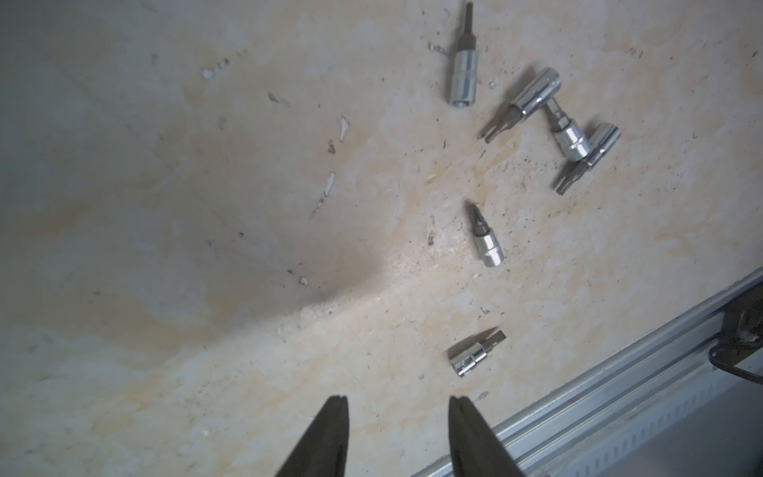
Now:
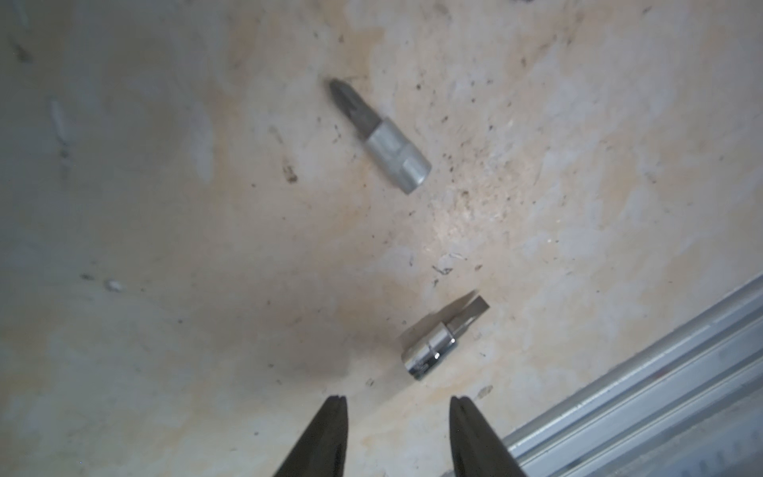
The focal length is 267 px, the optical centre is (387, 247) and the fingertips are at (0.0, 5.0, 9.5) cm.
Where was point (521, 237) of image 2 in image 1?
[527, 300]
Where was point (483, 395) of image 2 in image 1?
[481, 398]
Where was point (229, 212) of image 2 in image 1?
[391, 252]
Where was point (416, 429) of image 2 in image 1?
[435, 417]
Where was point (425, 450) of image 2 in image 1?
[435, 435]
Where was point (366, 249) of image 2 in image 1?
[451, 290]
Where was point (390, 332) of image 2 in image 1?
[445, 344]
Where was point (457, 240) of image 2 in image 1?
[497, 295]
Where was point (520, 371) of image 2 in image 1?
[505, 384]
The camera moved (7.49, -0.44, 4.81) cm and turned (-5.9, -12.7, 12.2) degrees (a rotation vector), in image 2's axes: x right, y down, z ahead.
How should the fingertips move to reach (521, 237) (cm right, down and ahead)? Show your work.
Same point in image 1: (527, 300)
Lens distortion: small
Without the rotation = (527, 300) rotated by (5.9, 12.7, -12.2) degrees = (618, 236)
Disparity in x = 618 - 521 = 97 px
Pixels from centre = 618 - 387 = 231 px
Depth = (focal length * move right - pixels from centre * move ahead) / disparity = (267 * 7.49 - 231 * 4.81) / 97 = (1999.83 - 1111.11) / 97 = 888.72 / 97 = 9.2 cm
Right of the camera = (x - centre x) * depth / focal length = (521 - 387) * 9.2 / 267 = 4.6 cm
Down from the camera = (y - centre y) * depth / focal length = (237 - 247) * 9.2 / 267 = -0.3 cm
From the fingertips = (right, down, depth) - fingertips = (4.6, -0.3, 9.2) - (0.0, 5.0, 9.5) = (4.6, -5.3, -0.3) cm
Between the fingers? no
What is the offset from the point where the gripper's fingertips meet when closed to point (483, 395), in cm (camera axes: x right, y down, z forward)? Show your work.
Same point in image 1: (481, 398)
Lens distortion: small
Without the rotation = (481, 398) rotated by (5.9, 12.7, -12.2) degrees = (578, 349)
Disparity in x = 578 - 483 = 95 px
Pixels from centre = 578 - 387 = 191 px
Depth = (focal length * move right - pixels from centre * move ahead) / disparity = (267 * 7.49 - 191 * 4.81) / 95 = (1999.83 - 918.71) / 95 = 1081.12 / 95 = 11.4 cm
Right of the camera ~ 4.1 cm
Down from the camera ~ 5.9 cm
From the fingertips = (right, down, depth) - fingertips = (4.1, 5.9, 11.4) - (0.0, 5.0, 9.5) = (4.1, 0.9, 1.9) cm
Between the fingers? maybe
